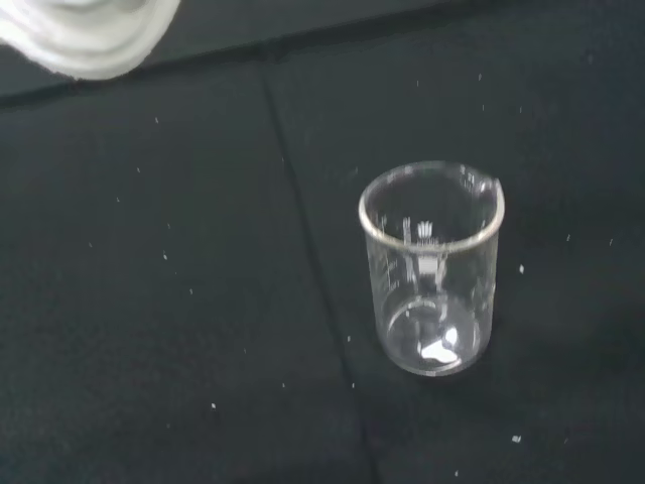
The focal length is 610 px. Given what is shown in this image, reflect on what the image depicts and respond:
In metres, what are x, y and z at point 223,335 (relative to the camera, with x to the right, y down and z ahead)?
(-0.061, 0.055, 0.367)

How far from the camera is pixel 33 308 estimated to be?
1.290 feet

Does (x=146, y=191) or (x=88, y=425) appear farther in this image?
(x=146, y=191)

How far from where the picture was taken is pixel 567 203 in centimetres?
41.6

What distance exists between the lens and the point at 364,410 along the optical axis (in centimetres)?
32.7

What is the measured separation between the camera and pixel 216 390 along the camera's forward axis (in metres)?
0.342

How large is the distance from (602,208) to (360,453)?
0.761 ft

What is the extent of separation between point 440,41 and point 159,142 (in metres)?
0.268

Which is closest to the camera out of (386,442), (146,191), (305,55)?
(386,442)

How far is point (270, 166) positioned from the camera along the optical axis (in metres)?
0.467

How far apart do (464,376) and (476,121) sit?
0.227 metres

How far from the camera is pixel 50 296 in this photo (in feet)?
1.307

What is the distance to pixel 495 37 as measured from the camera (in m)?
0.561

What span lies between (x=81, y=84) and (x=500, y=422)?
1.522 ft

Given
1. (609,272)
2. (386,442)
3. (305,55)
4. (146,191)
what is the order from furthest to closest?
(305,55) > (146,191) > (609,272) > (386,442)

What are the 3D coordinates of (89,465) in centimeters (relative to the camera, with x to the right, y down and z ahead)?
(-12.1, 11.4, 31.9)

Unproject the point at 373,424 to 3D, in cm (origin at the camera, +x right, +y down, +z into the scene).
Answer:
(2.5, 9.4, 32.1)

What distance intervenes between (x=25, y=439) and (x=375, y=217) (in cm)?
22.1

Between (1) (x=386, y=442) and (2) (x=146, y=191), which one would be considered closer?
(1) (x=386, y=442)

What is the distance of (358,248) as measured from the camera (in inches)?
15.93

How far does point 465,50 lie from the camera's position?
551mm

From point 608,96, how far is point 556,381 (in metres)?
0.267

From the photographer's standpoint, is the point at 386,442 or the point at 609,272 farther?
the point at 609,272
